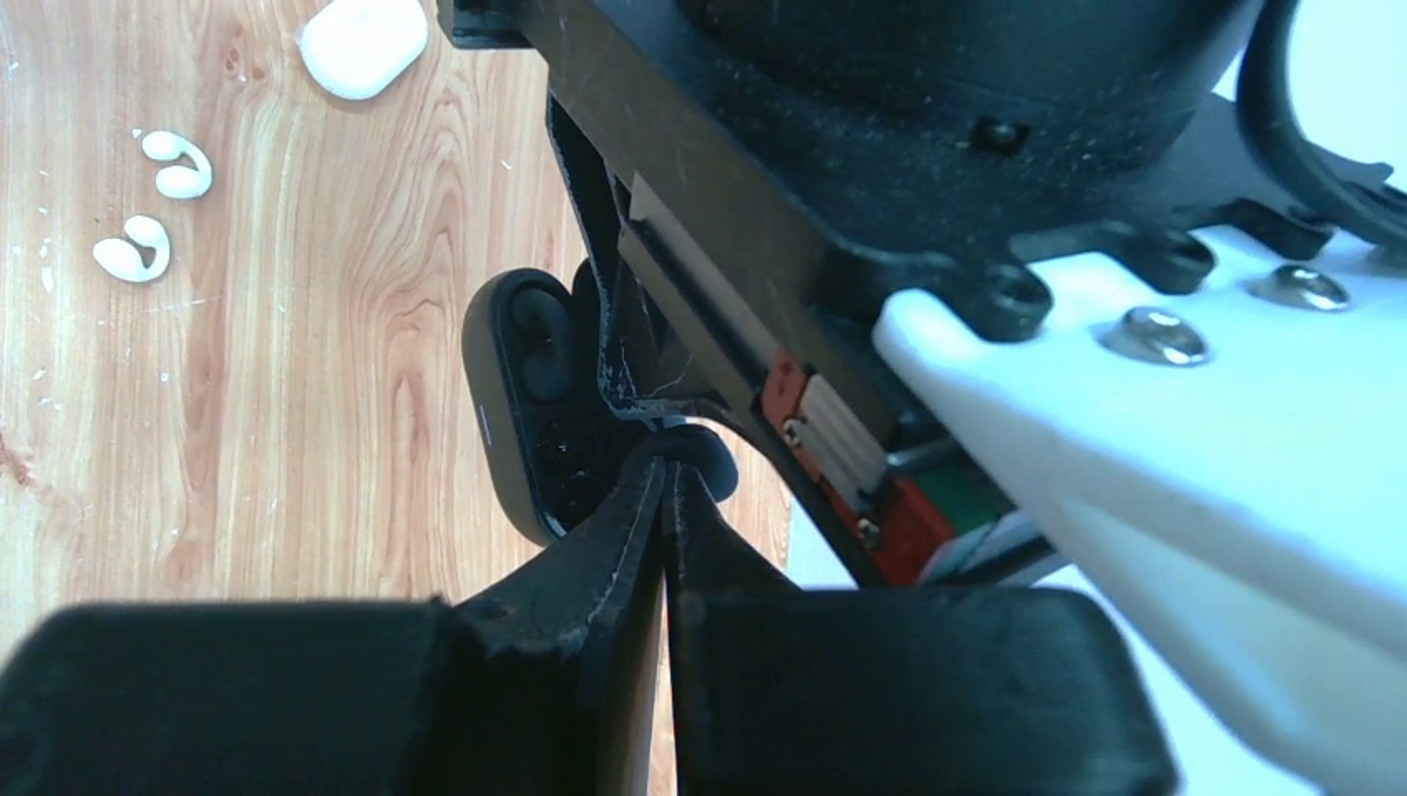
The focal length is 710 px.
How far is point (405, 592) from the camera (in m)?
0.39
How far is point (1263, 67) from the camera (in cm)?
6.5
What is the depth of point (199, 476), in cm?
32.2
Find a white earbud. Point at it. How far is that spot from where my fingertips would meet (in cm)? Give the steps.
Where the fingertips would meet: at (667, 480), depth ≈ 14.9 cm
White earbud: at (115, 252), depth ≈ 29.0 cm
Forward = object depth - fingertip depth = 29.0 - 14.9 = 14.1 cm
Right of the fingertips ≈ -23.3 cm
Down from the fingertips ≈ -7.6 cm
Total distance = √(forward² + right² + down²) = √(14.1² + (-23.3)² + (-7.6)²) = 28.3 cm
